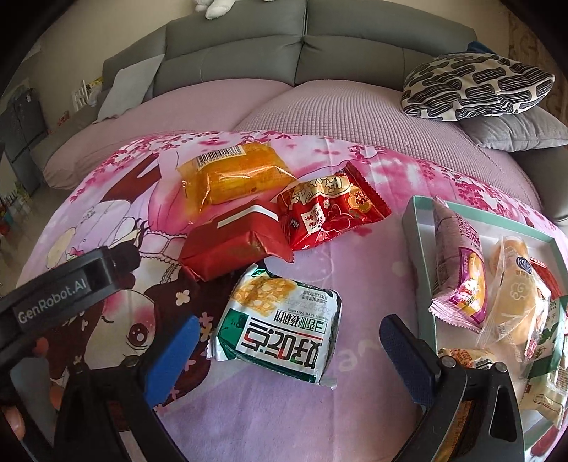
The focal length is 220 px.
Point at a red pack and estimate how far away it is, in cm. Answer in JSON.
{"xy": [234, 248], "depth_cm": 13.1}
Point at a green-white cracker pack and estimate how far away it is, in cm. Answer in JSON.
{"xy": [280, 325], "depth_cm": 11.2}
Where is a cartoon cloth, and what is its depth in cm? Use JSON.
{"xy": [248, 419], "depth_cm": 9.9}
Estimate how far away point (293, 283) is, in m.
0.12
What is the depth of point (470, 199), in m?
0.20
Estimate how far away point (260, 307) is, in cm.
11.6
